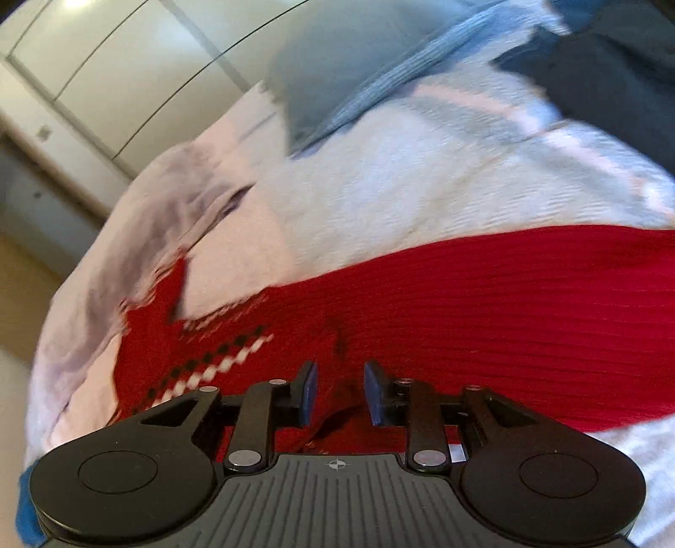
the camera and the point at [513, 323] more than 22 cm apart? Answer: No
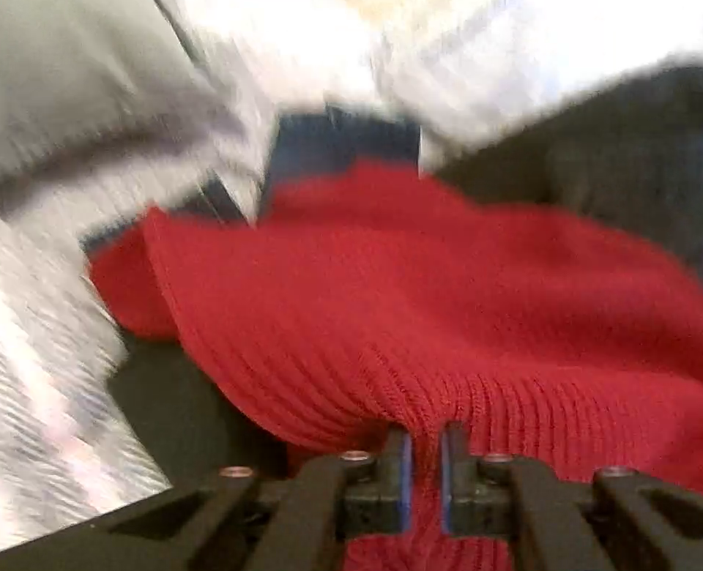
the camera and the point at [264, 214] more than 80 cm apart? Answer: No
